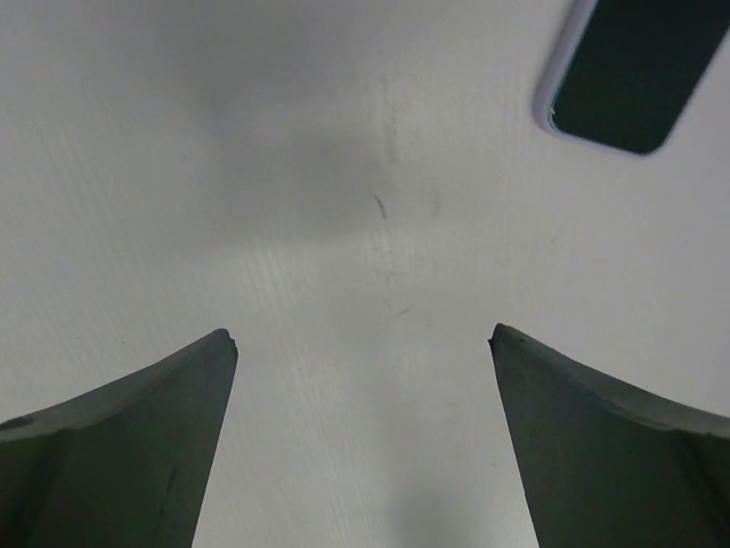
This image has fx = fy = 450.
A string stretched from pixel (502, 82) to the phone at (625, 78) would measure 6 centimeters.
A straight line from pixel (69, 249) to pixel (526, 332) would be 26 centimeters long.
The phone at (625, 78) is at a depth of 21 centimeters.
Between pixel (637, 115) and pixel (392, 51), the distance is 13 centimeters.
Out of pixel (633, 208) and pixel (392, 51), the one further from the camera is pixel (633, 208).
